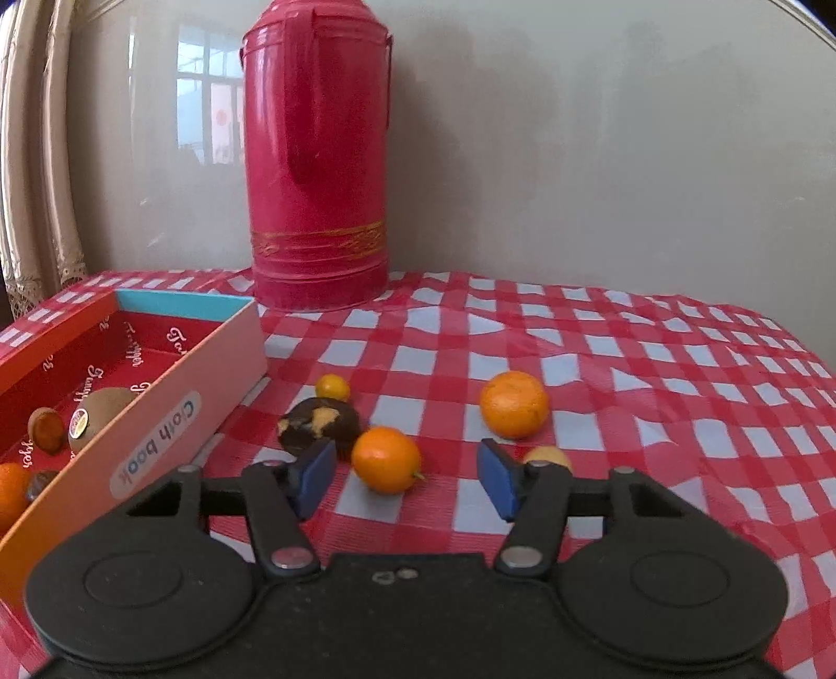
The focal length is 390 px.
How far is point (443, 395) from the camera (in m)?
0.256
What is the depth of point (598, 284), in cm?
45.5
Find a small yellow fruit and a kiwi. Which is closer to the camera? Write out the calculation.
Small yellow fruit: at (329, 385), depth ~ 23.3 cm
Kiwi: at (100, 406), depth ~ 16.2 cm
Depths: 16.2 < 23.3
Closer: kiwi
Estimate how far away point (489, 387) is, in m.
0.215
